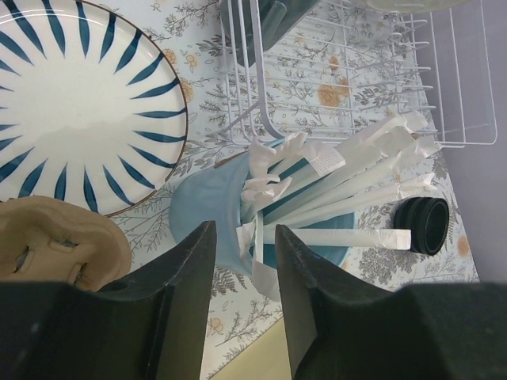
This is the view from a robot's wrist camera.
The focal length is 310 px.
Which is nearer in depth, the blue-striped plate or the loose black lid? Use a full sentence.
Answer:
Weighing the blue-striped plate against the loose black lid for camera distance, the nearer is the blue-striped plate.
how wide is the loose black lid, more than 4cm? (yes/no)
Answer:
Yes
